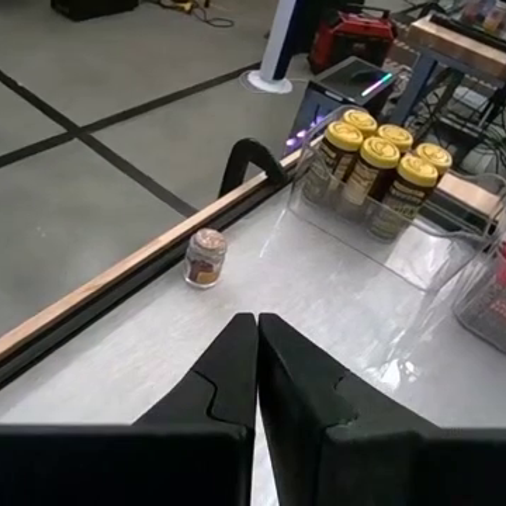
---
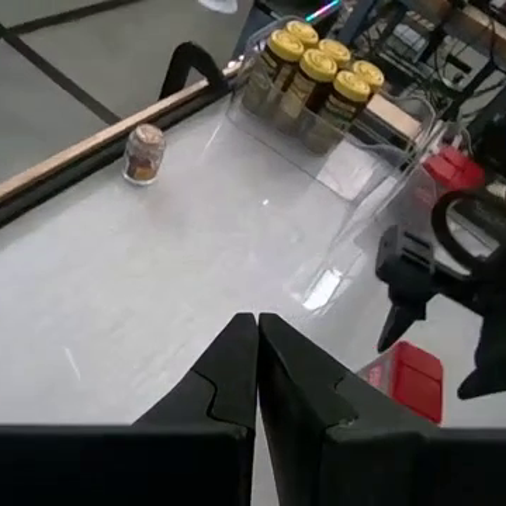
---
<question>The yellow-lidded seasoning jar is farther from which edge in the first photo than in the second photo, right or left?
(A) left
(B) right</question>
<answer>(A) left</answer>
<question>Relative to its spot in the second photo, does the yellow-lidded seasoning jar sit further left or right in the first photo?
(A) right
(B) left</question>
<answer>(A) right</answer>
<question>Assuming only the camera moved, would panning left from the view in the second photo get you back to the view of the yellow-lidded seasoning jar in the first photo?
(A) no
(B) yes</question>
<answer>(B) yes</answer>
